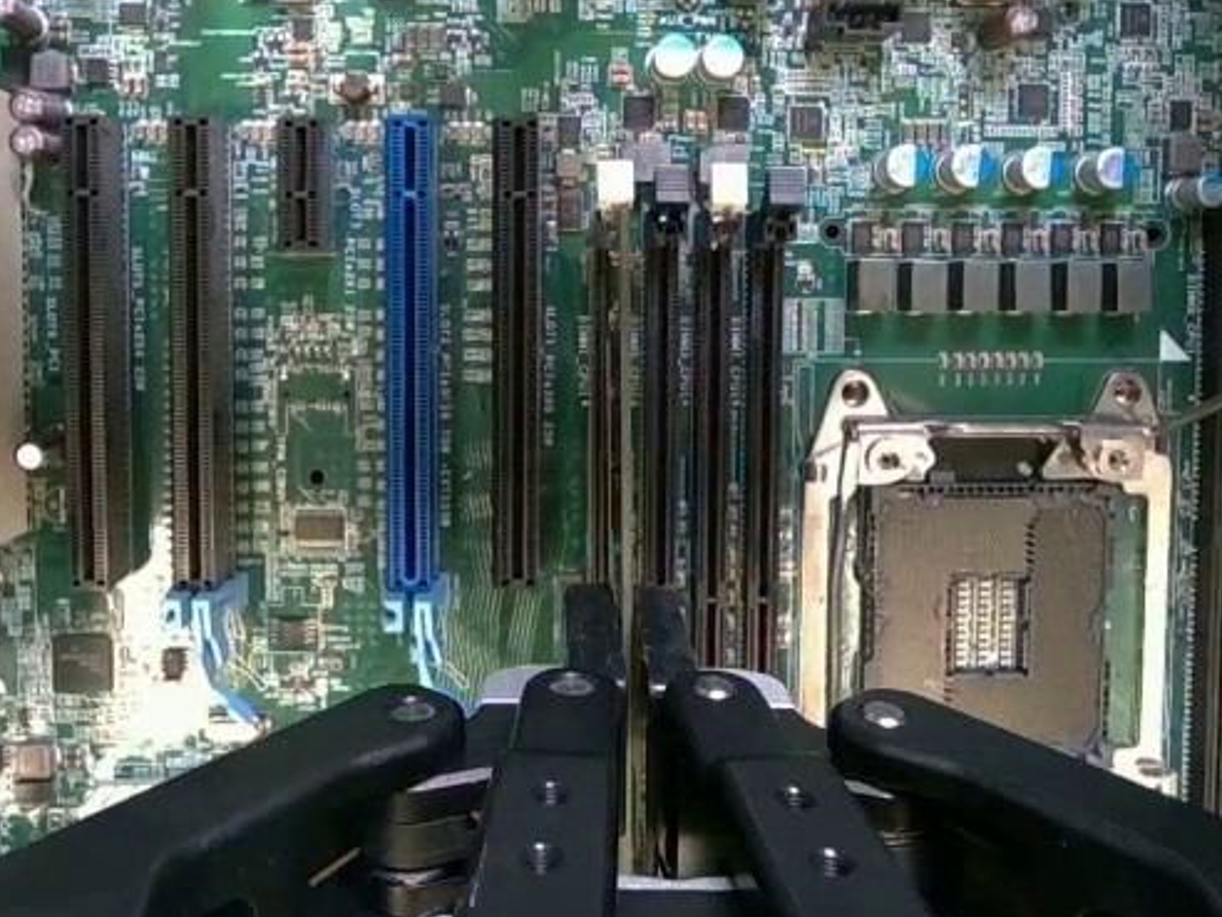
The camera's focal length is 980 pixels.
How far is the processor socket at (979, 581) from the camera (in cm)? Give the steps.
Actual size ≈ 7.9 cm
Endpoints: (801, 581), (1173, 581)
Size in pixels = 1173 − 801 = 372 px
Depth = focal length × actual size / size in pixels = 980 × 7.9 / 372 = 20.8 cm
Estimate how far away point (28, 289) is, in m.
0.19
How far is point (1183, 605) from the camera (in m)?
0.20
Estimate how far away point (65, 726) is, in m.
0.20
